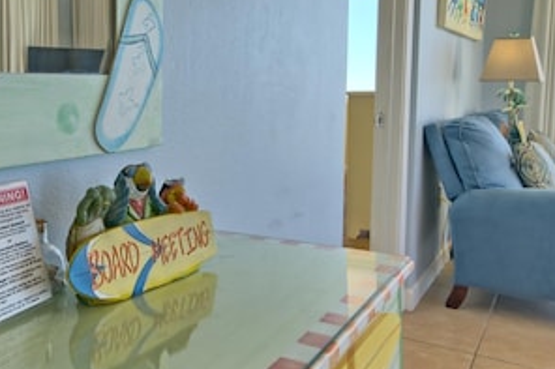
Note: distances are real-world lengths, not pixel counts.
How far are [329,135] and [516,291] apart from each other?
4.76 feet

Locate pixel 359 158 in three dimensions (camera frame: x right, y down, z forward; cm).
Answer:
(50, -18, 396)

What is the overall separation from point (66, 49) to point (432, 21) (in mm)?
2644

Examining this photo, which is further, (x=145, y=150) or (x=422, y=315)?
(x=422, y=315)

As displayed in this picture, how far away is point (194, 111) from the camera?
112 cm

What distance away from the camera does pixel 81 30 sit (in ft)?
2.69

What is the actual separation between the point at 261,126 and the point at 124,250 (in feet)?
2.21

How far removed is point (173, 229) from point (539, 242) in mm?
2227

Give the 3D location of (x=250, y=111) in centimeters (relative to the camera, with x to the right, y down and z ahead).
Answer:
(-7, -17, 133)

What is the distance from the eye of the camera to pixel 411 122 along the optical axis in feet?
9.53

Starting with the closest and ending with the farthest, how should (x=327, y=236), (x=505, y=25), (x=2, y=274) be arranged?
(x=2, y=274) → (x=327, y=236) → (x=505, y=25)

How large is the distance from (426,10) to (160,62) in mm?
2271

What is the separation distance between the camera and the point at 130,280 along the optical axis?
0.78 m

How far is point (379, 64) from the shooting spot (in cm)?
278

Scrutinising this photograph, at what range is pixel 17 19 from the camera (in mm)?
713

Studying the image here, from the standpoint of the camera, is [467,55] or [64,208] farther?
[467,55]

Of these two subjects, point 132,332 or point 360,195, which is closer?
point 132,332

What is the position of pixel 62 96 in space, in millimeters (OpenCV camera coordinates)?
(-313, -128, 787)

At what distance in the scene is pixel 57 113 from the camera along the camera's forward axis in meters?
0.78

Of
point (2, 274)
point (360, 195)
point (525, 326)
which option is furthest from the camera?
point (360, 195)

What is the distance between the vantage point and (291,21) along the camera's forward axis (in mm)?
1492

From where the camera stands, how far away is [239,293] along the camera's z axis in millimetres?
859

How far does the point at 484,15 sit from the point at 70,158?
4.55m
